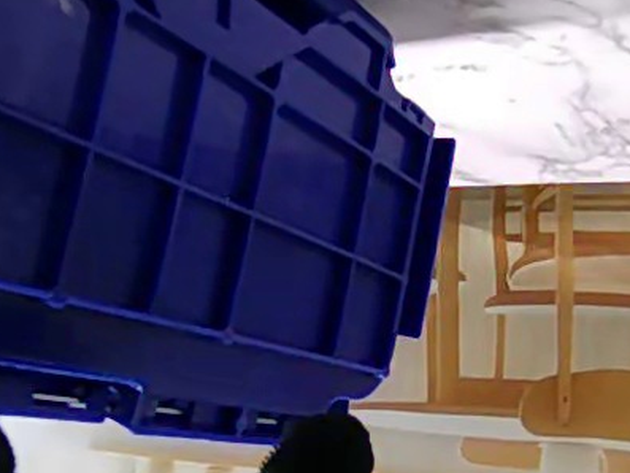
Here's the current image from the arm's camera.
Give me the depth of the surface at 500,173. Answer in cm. 45.3 cm
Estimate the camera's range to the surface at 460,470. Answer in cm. 65.3 cm
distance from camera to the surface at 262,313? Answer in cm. 21.2 cm
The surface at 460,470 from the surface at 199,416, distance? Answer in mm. 492 mm
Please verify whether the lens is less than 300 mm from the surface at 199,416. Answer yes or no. yes
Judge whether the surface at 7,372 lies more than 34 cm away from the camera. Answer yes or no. no
